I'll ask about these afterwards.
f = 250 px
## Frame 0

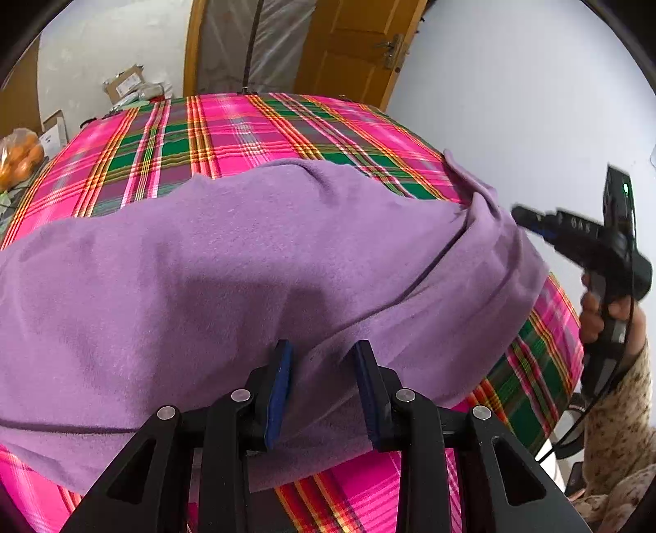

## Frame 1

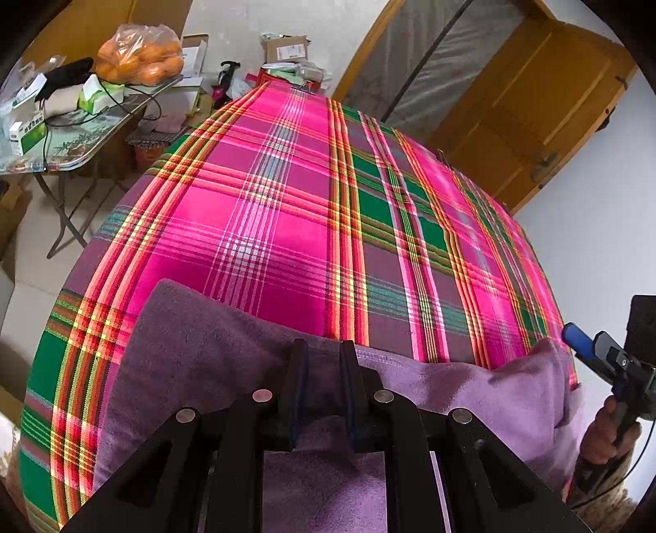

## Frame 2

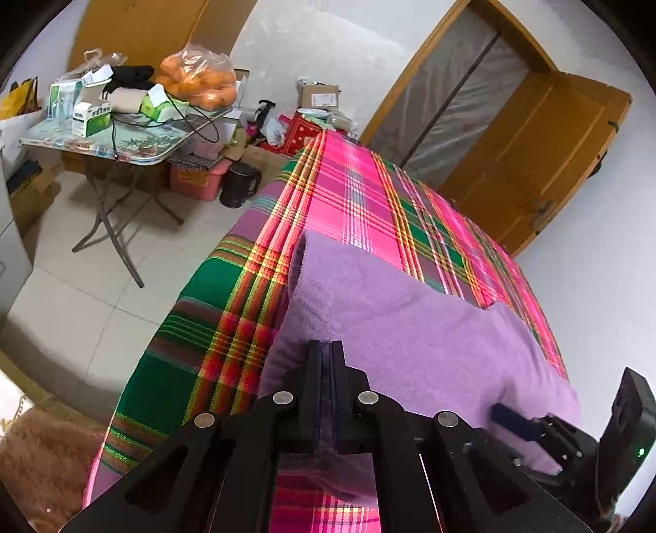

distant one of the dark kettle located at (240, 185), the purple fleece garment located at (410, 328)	The dark kettle.
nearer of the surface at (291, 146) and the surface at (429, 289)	The surface at (429, 289).
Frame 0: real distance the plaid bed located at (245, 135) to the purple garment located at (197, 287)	27.0 cm.
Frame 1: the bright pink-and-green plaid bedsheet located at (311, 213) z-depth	19.3 cm.
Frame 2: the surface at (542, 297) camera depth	96.5 cm.
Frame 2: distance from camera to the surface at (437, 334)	18.2 cm.
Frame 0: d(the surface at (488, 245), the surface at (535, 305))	10.4 cm.
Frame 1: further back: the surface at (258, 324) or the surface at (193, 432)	The surface at (258, 324).
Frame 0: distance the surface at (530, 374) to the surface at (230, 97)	66.5 cm.
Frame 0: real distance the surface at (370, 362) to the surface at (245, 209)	10.0 cm.
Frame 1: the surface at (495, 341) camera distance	21.6 cm.
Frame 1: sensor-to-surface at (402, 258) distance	21.3 cm.
